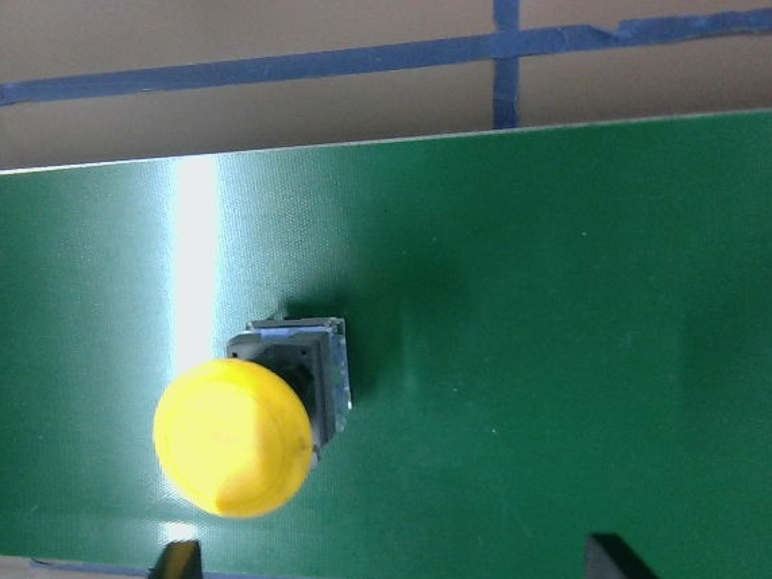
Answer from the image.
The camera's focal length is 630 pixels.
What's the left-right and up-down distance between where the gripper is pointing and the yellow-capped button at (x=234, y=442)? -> 3.8 cm to the left and 3.0 cm up in the end effector's frame.
